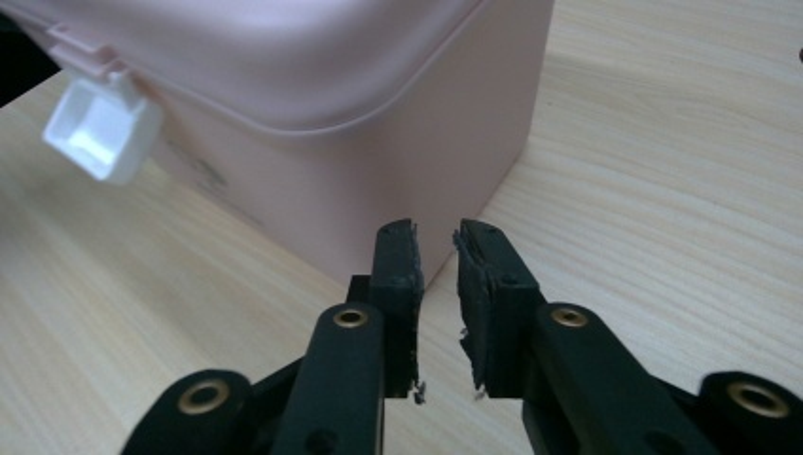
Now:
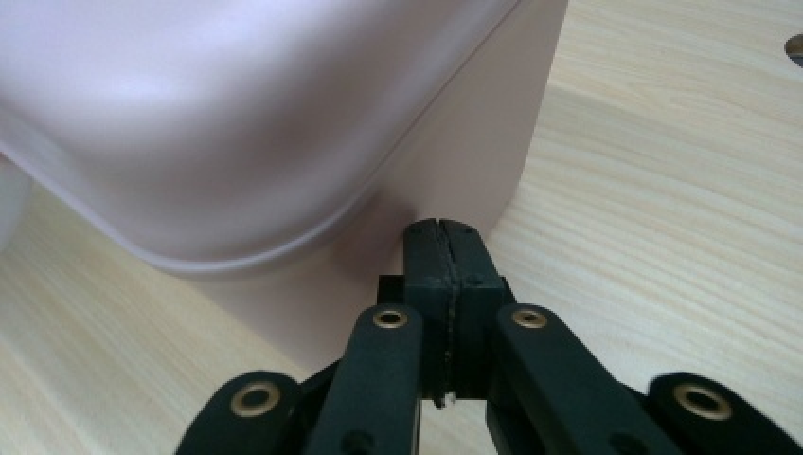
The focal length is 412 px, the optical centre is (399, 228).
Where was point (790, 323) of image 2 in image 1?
[785, 334]
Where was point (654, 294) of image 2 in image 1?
[649, 305]
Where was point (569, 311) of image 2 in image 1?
hidden
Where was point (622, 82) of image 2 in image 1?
[628, 93]
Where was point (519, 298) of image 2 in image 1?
hidden
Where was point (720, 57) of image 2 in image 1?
[730, 66]
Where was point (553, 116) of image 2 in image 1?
[558, 129]
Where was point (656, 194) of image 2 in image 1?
[656, 205]
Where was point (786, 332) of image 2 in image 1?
[780, 344]
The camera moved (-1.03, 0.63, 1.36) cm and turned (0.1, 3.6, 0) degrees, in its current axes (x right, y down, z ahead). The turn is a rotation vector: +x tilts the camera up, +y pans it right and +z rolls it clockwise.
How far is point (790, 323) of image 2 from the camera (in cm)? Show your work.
Match in image 1: (785, 334)
Lens distortion: small
With the camera's turn undone = (785, 334) rotated by (-0.1, -3.6, 0) degrees = (739, 329)
Disparity in x = 739 - 790 = -51 px
Pixels from centre = 739 - 399 = 340 px
Depth = (focal length * move right - pixels from centre * move ahead) / disparity = (412 * (-1.03) - 340 * 1.36) / (-51) = (-424.36 - 462.4) / (-51) = -886.76 / (-51) = 17.4 cm
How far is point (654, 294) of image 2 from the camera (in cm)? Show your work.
Match in image 1: (649, 305)
Lens distortion: small
With the camera's turn undone = (649, 305) rotated by (-0.1, -3.6, 0) degrees = (615, 303)
Disparity in x = 615 - 654 = -39 px
Pixels from centre = 615 - 399 = 216 px
Depth = (focal length * move right - pixels from centre * move ahead) / disparity = (412 * (-1.03) - 216 * 1.36) / (-39) = (-424.36 - 293.76) / (-39) = -718.12 / (-39) = 18.4 cm
